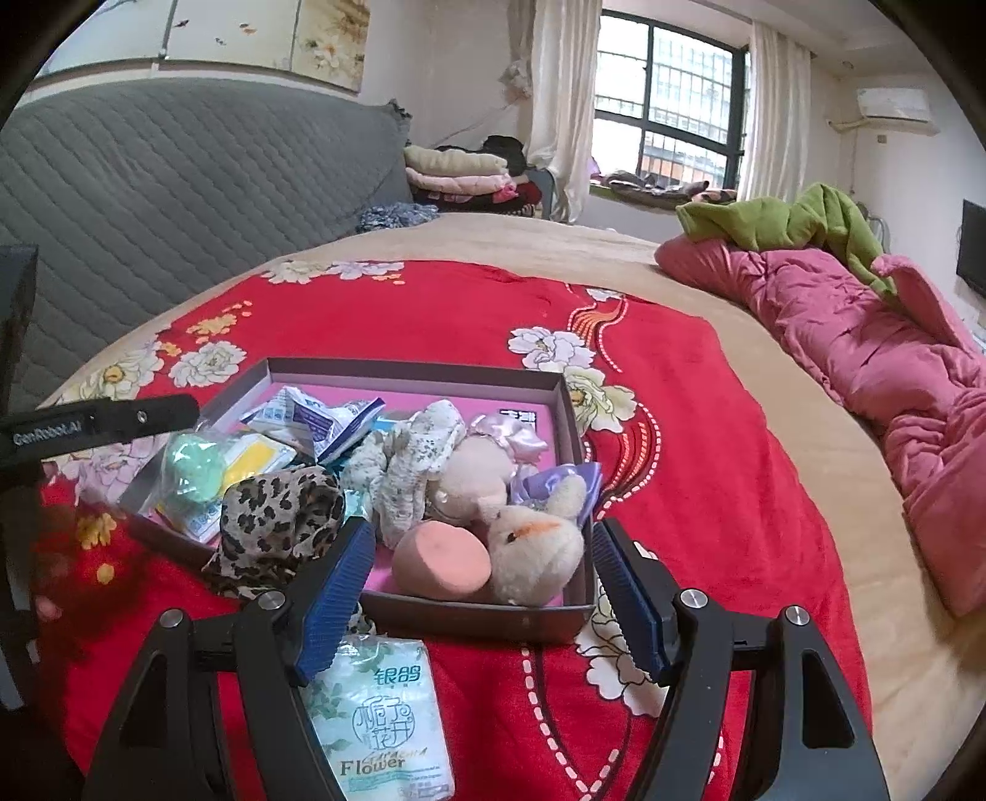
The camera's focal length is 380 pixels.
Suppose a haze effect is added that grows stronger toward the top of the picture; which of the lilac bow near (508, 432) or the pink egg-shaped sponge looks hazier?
the lilac bow
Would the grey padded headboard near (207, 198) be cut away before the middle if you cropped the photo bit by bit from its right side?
no
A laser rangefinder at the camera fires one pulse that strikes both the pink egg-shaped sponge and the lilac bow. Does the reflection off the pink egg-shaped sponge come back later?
no
